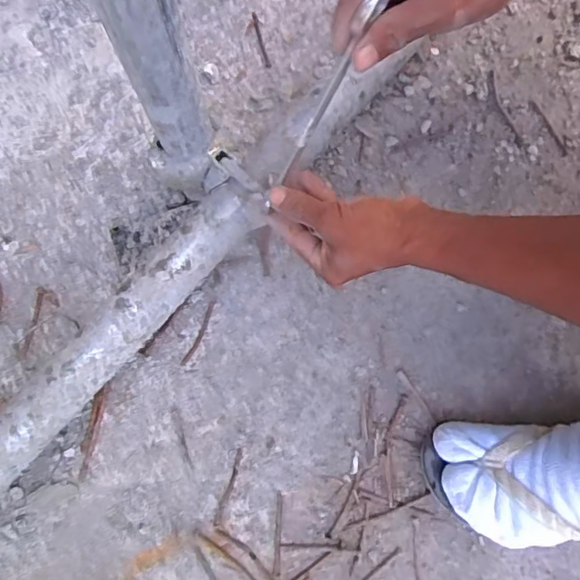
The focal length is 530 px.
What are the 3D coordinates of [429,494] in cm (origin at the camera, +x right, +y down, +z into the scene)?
(13.6, 19.9, 51.7)

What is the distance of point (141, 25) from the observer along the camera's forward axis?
30.8cm

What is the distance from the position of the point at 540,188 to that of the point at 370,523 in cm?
39.7

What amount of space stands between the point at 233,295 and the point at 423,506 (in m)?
0.28

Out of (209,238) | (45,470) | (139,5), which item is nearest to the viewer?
(139,5)

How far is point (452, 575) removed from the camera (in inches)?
19.84

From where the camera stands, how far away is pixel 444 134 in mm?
597

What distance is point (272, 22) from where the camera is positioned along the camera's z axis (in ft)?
2.06

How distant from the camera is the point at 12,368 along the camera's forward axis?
53.6 centimetres

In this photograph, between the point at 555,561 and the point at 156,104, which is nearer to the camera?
the point at 156,104

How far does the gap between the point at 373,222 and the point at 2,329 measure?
40.1 centimetres

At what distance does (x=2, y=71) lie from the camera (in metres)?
0.60

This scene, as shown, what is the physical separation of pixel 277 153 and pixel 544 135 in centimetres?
32.7

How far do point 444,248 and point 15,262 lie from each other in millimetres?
442

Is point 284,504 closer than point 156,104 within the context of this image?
No

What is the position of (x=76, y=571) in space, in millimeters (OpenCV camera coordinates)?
(-201, 265, 500)

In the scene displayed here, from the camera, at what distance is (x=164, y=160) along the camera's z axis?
466 mm

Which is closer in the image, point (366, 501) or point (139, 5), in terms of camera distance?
point (139, 5)

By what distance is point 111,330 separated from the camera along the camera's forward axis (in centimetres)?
44.1

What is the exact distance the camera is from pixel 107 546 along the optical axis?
50.4 cm

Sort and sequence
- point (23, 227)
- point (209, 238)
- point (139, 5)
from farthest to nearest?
point (23, 227) → point (209, 238) → point (139, 5)

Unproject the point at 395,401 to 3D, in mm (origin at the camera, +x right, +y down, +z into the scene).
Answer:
(105, 112, 530)

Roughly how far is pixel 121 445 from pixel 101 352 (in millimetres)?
133
